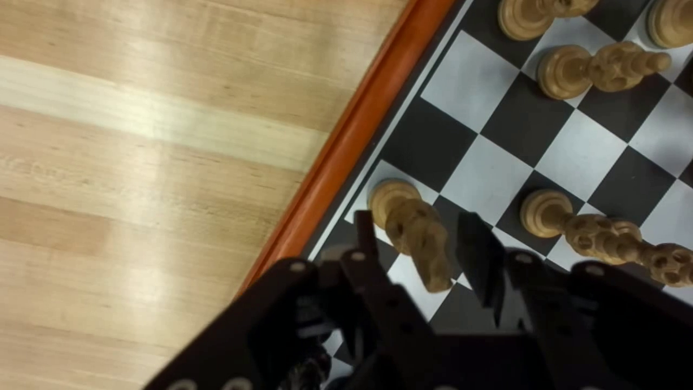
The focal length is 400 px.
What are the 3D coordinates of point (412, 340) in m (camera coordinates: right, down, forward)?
(0.014, 0.030, 0.083)

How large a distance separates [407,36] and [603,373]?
0.181 meters

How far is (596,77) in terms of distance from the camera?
175 millimetres

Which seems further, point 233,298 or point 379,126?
point 233,298

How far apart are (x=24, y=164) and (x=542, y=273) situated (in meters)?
0.267

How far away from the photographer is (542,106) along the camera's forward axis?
0.219 meters

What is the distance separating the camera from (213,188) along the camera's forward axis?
0.235m

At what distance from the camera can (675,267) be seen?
189 mm

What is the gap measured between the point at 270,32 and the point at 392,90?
75mm

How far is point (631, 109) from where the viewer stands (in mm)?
223

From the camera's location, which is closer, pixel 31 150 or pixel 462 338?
pixel 462 338

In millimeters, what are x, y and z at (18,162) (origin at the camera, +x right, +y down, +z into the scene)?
(-186, -19, 225)

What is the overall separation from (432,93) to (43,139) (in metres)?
0.218

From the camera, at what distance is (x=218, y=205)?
23.8cm

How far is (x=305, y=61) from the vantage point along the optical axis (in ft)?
0.734

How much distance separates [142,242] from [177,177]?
46 mm

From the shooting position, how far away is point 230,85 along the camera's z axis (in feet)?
0.734

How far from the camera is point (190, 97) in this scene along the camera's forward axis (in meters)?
0.224

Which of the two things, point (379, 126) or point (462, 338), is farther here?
point (379, 126)

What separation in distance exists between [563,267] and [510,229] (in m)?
0.043

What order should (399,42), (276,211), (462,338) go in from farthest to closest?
(276,211), (399,42), (462,338)

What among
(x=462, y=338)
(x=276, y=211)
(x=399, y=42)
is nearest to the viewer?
(x=462, y=338)

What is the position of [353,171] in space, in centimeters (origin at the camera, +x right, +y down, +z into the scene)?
(0.4, -1.3, 22.0)
